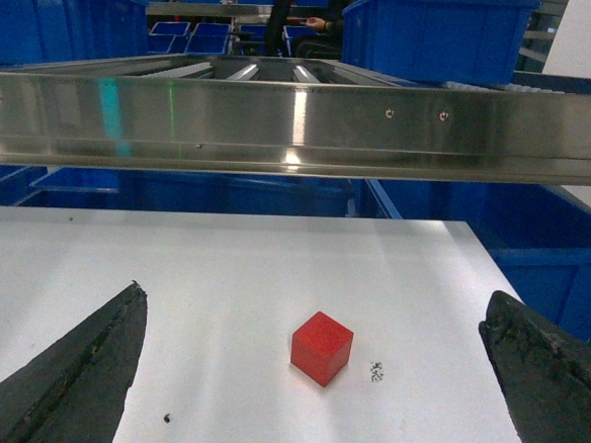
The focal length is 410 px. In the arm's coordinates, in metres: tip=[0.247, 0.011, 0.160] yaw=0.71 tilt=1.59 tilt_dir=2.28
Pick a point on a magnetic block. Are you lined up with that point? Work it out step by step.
Magnetic block: pixel (321, 348)
Where the gripper would land, going straight down: below the picture
Gap right in the picture ≈ 0.027 m
Gap up in the picture ≈ 0.142 m
Picture right, in the arm's axes = (cos(yaw), sin(yaw)) = (cos(0.71), sin(0.71)) = (0.758, 0.652)
Picture up, in the arm's axes = (-sin(yaw), cos(yaw)) = (-0.652, 0.758)
Move = gap right × picture right + gap up × picture up = 0.027 × (0.758, 0.652) + 0.142 × (-0.652, 0.758) = (-0.072, 0.125) m
Goal = tip + move = (0.247, 0.011) + (-0.072, 0.125) = (0.175, 0.136) m
Distance to move = √((-0.072)² + 0.125²) = 0.144 m
Lined up (within 0.02 m)? 0.144 ≥ 0.02, so no
